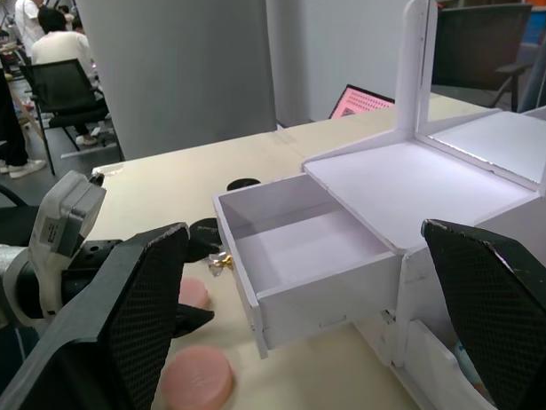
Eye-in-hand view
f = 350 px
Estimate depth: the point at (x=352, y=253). approx. 28.5 cm
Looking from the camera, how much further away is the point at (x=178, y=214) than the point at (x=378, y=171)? approx. 20.5 cm
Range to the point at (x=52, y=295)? approx. 23.9 cm
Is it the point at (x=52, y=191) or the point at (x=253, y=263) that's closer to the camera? the point at (x=52, y=191)
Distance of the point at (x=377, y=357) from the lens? approx. 28.5 cm
